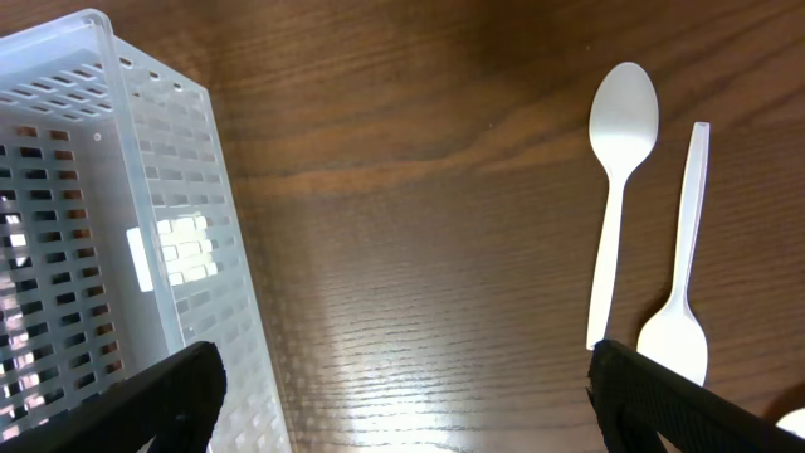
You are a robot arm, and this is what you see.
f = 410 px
Question: If you want to line up with the perforated bin located at 127,287, is it a left or a right move?
Answer: left

Question: If you want to line up with the spoon located at 624,113, is it a left or a right move?
Answer: right

Question: For the tool to point directly at the spoon located at 624,113, does it move up or down in the camera picture?
Answer: up

Question: How far ahead of the fingertips is the spoon located at 624,113, measured along the gripper's pointing direction? (in m)
Answer: 0.166 meters

Question: How deep is the perforated bin located at 127,287 relative to the fingertips, in the gripper's pointing direction? (in m)
Answer: 0.169 meters

